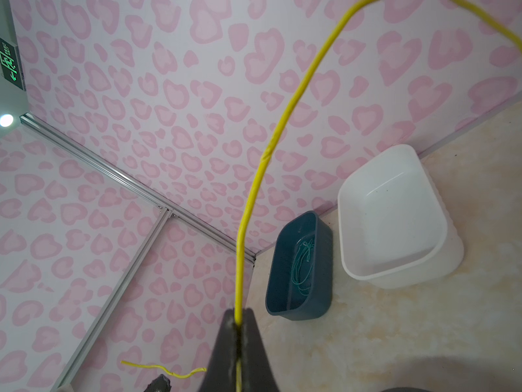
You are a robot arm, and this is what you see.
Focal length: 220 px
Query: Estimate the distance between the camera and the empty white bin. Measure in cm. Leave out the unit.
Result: 42.7
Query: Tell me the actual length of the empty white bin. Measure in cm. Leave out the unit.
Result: 24.2
